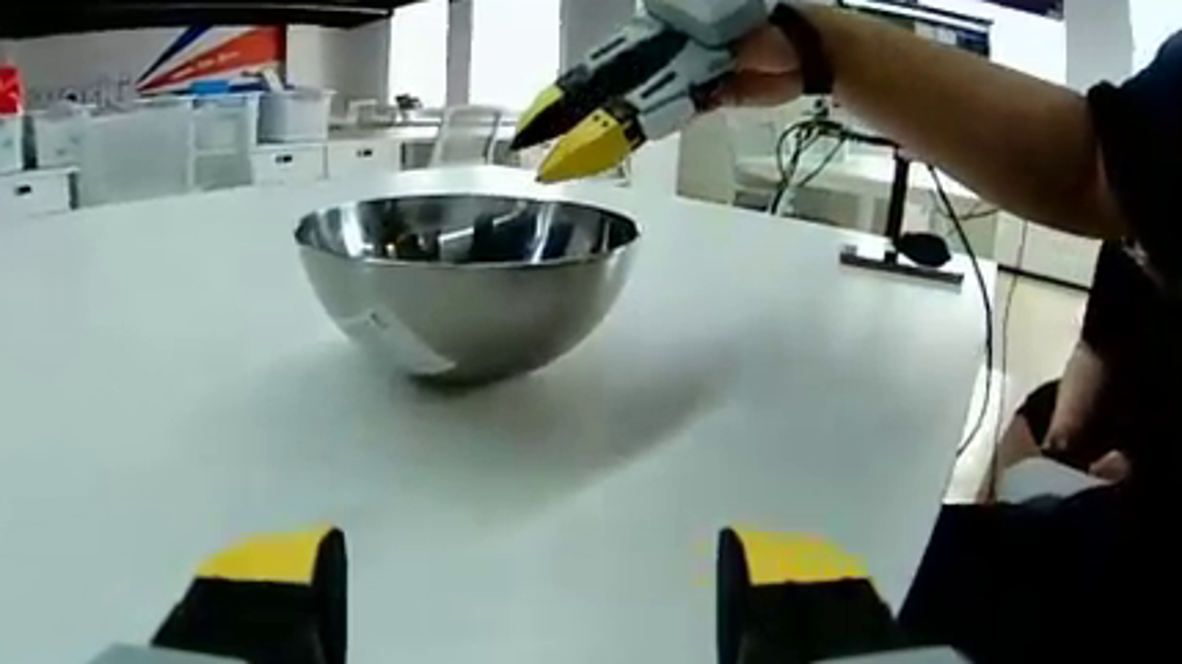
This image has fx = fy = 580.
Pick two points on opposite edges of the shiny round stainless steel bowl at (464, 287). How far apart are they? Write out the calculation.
Actual size ≈ 15.6 cm
Opposite edges: (315, 287), (621, 287)
Size in pixels = 621 - 315 = 306 px
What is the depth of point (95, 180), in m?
1.115
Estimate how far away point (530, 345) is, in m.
0.282
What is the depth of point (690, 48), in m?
0.327
